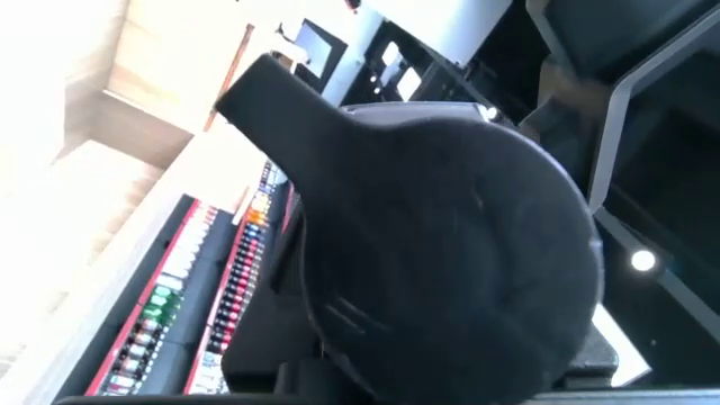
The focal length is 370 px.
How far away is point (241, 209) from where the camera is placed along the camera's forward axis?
3.606 feet

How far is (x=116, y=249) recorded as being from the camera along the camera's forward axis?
55.3 cm

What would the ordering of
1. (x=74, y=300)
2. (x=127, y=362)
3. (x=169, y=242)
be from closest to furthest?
(x=74, y=300) → (x=127, y=362) → (x=169, y=242)

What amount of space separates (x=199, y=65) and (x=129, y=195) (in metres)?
0.36

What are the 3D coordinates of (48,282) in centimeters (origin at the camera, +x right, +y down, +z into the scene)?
(-53.4, 13.8, 62.6)

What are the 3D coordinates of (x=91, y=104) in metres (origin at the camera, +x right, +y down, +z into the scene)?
(-0.634, -0.234, 0.863)

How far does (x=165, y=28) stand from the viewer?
2.789 ft

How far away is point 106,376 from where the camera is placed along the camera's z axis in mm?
594

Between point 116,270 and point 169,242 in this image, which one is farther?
point 169,242

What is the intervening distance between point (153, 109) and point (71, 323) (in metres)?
0.65

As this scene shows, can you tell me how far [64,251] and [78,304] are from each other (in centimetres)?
29.8

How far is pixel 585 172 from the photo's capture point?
9.61 inches

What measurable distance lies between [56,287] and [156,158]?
449 mm

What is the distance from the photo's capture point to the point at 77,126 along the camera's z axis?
846 mm

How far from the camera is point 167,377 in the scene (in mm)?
654

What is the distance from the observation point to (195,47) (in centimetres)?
87.8

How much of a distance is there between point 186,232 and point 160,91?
1.184 ft

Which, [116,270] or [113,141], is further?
[113,141]

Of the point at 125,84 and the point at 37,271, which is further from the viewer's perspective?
the point at 125,84

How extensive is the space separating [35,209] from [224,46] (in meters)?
0.53

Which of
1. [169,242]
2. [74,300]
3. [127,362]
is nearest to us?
[74,300]

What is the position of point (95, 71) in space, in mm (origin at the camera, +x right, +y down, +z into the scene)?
(-589, -293, 810)

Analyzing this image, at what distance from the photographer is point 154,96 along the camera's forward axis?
923mm
